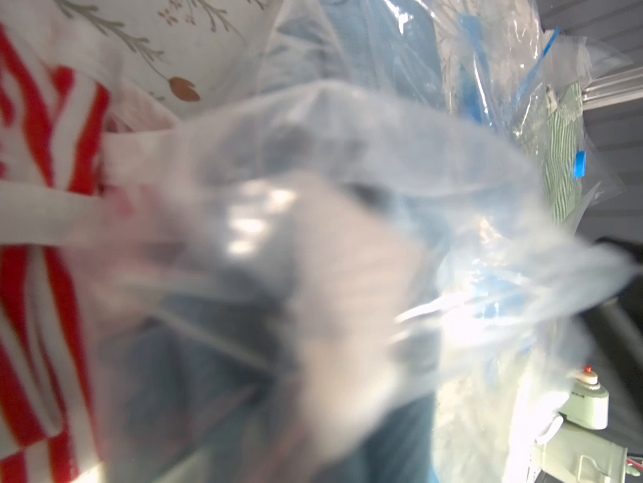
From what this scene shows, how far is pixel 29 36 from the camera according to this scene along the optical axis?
82mm

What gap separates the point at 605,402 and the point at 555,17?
1.876ft

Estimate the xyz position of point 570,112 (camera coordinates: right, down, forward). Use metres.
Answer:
(0.336, -0.163, 0.338)

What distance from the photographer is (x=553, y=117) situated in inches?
11.57

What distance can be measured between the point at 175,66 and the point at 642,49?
697 millimetres

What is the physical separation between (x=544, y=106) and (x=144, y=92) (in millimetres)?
368

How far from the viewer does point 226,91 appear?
10.9 centimetres

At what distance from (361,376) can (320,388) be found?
16 mm

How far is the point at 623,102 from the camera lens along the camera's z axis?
0.48 metres

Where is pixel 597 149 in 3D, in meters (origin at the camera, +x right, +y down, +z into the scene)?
(0.563, -0.174, 0.505)

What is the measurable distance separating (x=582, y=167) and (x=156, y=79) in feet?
1.71

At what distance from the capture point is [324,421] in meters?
0.07

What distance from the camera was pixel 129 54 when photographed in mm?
94

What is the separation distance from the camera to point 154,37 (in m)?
0.10

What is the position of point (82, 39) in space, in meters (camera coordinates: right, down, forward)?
(-0.070, -0.056, 0.086)

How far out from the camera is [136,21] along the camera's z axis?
9.4cm

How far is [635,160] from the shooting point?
46.0cm

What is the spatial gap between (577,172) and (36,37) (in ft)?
1.79
